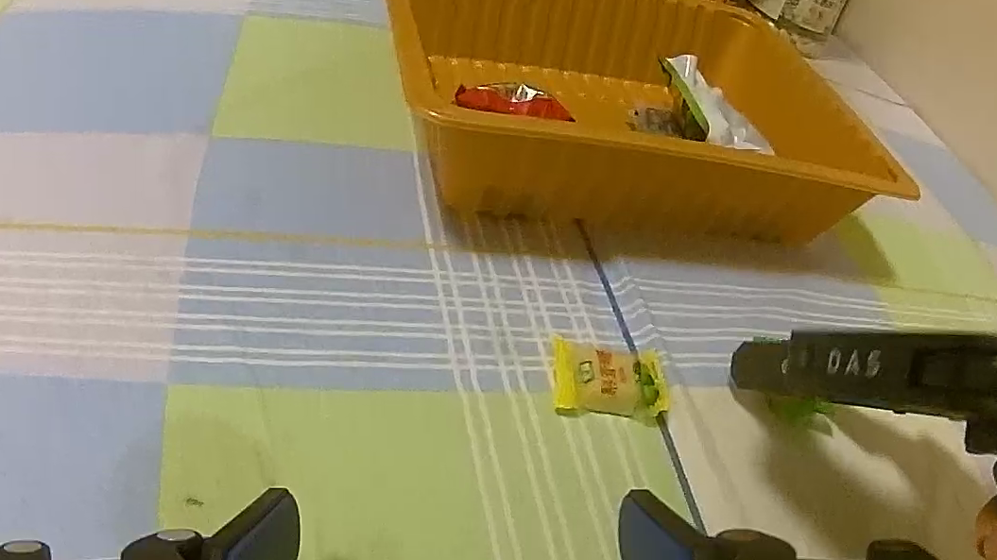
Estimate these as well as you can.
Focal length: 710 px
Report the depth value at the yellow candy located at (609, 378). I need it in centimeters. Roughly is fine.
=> 25 cm
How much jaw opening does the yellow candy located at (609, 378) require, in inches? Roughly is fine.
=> 1 in
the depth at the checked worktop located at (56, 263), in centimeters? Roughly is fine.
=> 24 cm
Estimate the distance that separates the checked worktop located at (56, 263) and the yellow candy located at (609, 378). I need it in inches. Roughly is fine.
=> 8 in
